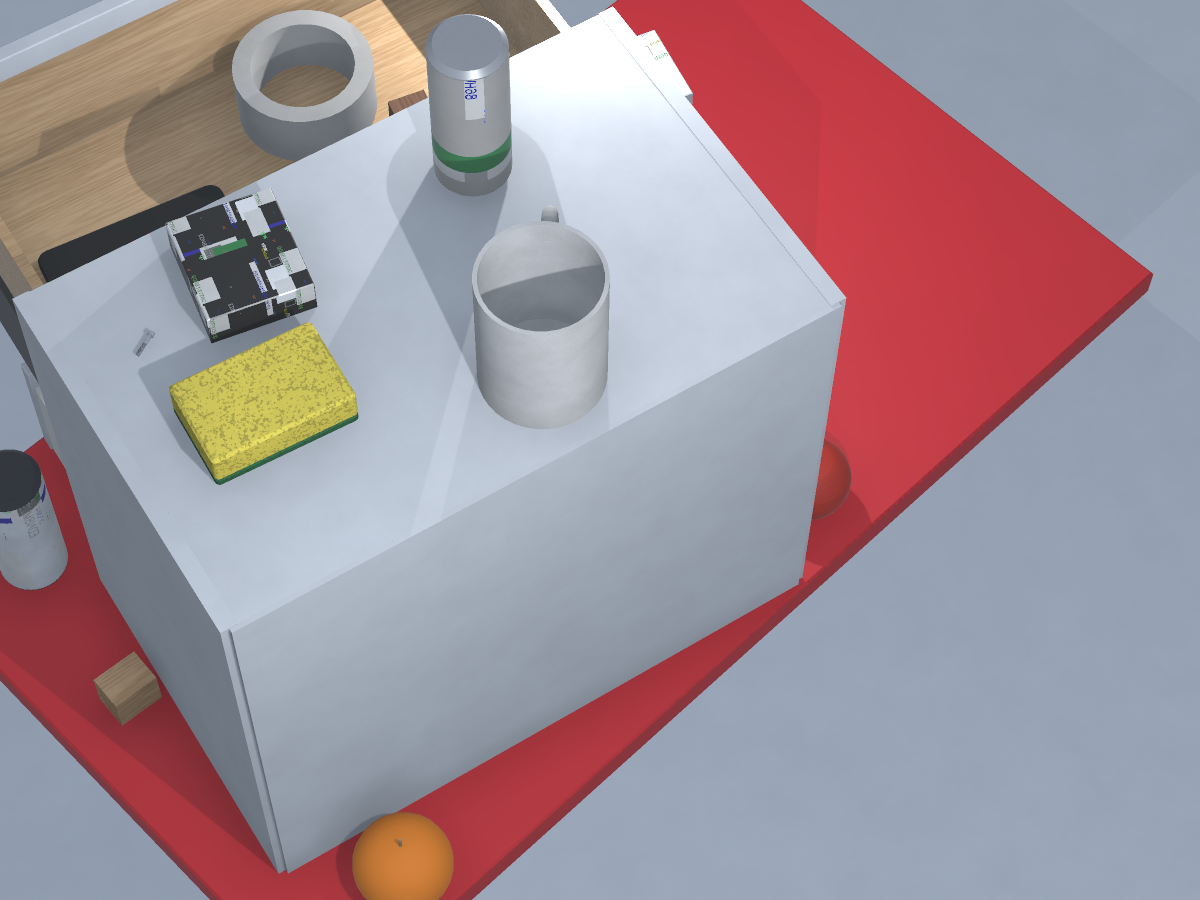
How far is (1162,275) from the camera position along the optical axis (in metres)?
3.220

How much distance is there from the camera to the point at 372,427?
1.770 meters

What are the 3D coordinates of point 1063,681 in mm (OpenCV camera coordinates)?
(494, 247, 2956)

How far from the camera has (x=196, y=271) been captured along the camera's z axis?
179.6cm

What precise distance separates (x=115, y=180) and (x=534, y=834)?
1.879 ft

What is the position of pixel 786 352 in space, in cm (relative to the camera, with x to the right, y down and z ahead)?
(12.3, -6.4, 182.8)

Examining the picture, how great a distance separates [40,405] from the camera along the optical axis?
2.140 meters

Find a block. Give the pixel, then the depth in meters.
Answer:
(127, 688), 2.074 meters

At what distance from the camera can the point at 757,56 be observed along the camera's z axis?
95.44 inches

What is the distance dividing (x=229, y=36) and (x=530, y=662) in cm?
51.1

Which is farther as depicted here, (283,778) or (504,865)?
(504,865)

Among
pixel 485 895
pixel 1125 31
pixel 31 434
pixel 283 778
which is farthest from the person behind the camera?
pixel 1125 31

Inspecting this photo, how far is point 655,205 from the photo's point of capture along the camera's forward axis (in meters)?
1.860

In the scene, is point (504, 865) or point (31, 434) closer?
point (504, 865)

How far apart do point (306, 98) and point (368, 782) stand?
1.663 feet

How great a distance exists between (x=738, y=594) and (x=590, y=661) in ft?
0.447

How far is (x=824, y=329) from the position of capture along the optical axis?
1.834 meters

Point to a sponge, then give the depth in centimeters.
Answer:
[264, 403], 174.4 centimeters

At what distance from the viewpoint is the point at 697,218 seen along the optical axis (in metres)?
1.855
